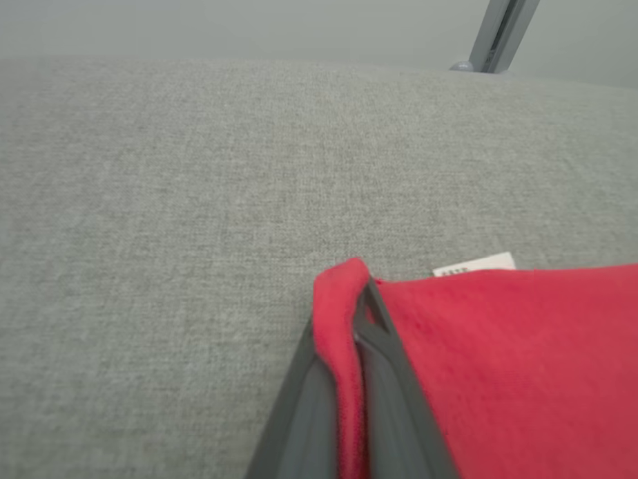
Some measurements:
range to the spot at (487, 345) (mm) = 90
depth to the spot at (92, 404) (mm) = 85
the spot at (582, 304) z-depth (mm) = 98
distance from camera to the spot at (54, 458) (mm) = 78
camera depth of the spot at (288, 312) (mm) = 100
spatial distance the spot at (54, 458) to the spot at (293, 332) (mm) = 61
estimated 3D distance, the spot at (487, 345) to the spot at (92, 404) (mm) = 104
